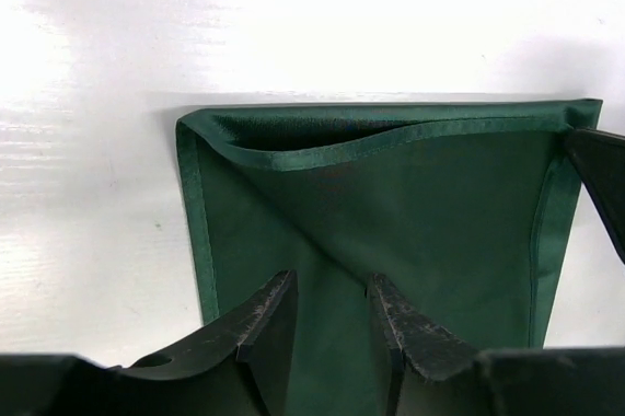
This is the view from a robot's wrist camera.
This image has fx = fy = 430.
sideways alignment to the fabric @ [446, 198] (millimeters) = right 65
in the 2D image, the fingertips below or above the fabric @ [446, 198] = below
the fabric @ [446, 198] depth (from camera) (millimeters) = 255
